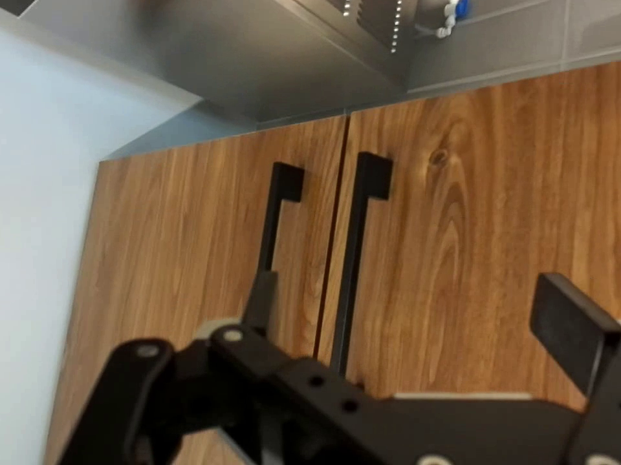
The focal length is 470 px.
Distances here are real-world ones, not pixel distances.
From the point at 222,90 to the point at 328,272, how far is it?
54.7 centimetres

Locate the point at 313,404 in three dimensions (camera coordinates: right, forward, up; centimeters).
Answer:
(0.1, 8.5, -3.1)

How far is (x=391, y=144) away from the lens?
15.62 inches

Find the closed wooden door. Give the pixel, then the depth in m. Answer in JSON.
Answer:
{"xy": [505, 214], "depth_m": 0.317}

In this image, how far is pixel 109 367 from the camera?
0.102 meters

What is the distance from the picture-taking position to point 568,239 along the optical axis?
287 mm

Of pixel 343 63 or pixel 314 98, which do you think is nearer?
pixel 343 63

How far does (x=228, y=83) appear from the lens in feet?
2.694

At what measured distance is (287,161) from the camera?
48.8cm

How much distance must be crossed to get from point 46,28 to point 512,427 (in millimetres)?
816

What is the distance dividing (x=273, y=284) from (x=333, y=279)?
0.896ft

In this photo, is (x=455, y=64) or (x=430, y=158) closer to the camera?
(x=430, y=158)

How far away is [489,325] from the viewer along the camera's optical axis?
31.1 centimetres

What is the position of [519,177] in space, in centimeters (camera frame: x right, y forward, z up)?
(13.9, 31.5, 3.7)

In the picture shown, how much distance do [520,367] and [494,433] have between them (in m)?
0.233

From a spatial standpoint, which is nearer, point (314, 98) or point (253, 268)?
point (253, 268)

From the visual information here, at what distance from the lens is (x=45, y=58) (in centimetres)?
80.9

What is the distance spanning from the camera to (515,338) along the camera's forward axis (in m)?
0.298
